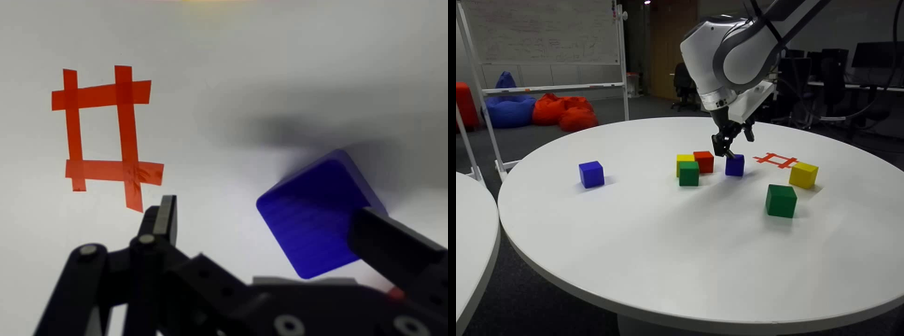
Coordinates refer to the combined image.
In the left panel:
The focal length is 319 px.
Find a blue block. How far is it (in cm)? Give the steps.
Pixel: (307, 219)
Endpoints: (298, 171), (353, 261)
Span in the image = √((353 − 298)² + (261 − 171)²) = 105 px
Physical span ≈ 5.1 cm
Distance from the camera = focal length × physical span / span in the image = 319 × 5.1 / 105 = 15.5 cm
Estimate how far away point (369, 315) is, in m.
0.075
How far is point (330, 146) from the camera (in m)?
0.198
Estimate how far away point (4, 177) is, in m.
0.369
